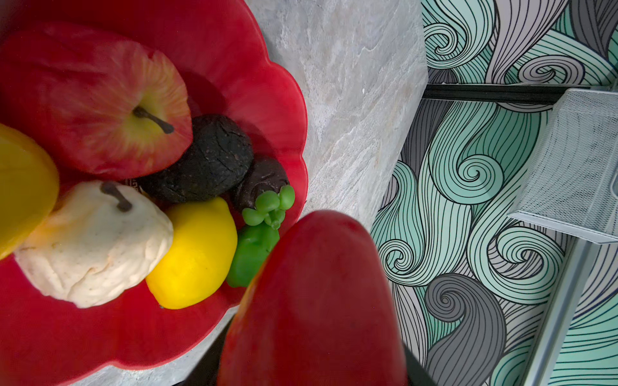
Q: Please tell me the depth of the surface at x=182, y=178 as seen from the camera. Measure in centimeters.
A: ~14.8 cm
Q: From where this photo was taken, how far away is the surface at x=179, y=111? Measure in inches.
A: ~4.5 in
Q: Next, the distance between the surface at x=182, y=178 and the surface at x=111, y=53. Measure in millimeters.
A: ~74 mm
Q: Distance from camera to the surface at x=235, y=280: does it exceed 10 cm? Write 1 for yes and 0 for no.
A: 1
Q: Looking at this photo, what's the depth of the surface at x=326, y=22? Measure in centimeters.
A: ~27.1 cm
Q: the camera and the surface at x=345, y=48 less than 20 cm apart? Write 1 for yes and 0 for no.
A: 0
